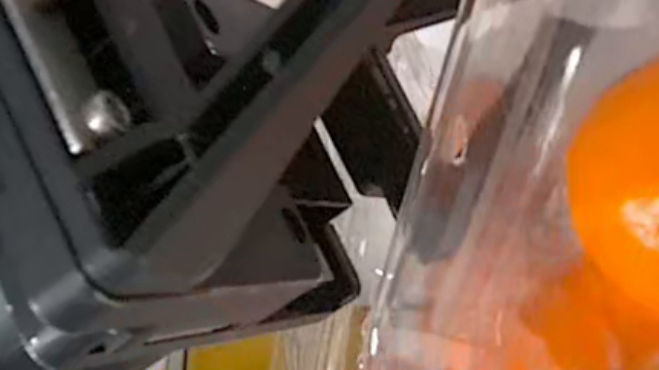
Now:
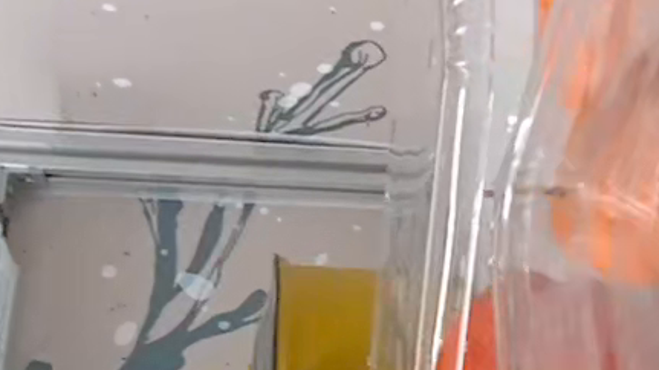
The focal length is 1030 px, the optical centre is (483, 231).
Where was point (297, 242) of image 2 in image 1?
hidden
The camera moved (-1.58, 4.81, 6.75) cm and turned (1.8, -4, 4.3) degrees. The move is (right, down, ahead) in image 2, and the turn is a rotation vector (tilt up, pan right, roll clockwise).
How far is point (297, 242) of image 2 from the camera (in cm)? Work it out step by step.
In image 1: hidden, so can't triangulate
Depth ≈ 89.1 cm
